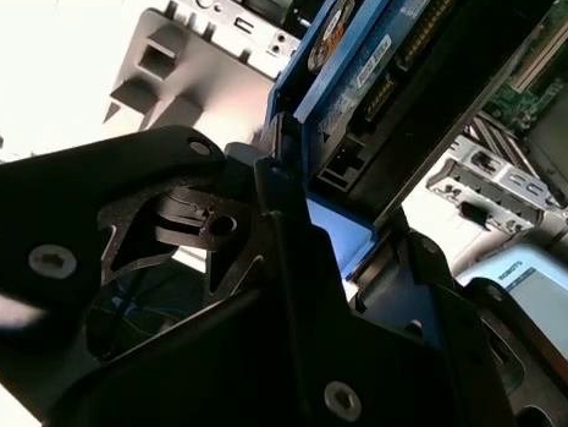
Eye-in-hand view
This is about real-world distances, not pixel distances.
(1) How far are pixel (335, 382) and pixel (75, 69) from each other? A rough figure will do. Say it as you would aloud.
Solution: Fifty centimetres
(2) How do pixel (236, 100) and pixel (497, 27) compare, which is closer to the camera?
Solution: Pixel (497, 27)
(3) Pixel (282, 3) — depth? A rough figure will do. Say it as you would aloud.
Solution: Twenty-eight centimetres
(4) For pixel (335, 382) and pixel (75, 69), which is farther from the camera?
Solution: Pixel (75, 69)
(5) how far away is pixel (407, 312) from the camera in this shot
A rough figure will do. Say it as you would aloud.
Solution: Eleven centimetres
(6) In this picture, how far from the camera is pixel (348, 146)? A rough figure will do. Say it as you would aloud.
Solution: Thirteen centimetres
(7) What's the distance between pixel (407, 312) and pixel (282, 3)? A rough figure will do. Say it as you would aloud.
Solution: Twenty-three centimetres
